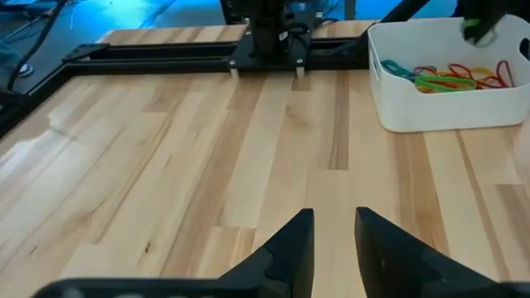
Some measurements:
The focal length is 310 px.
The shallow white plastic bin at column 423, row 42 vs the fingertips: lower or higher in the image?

Higher.

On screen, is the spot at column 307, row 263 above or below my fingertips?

Below.

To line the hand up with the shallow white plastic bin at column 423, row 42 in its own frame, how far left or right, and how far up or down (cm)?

15.1 centimetres to the right, then 7.2 centimetres up.

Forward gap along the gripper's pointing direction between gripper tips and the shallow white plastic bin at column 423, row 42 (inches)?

Approximately 14.8 inches.

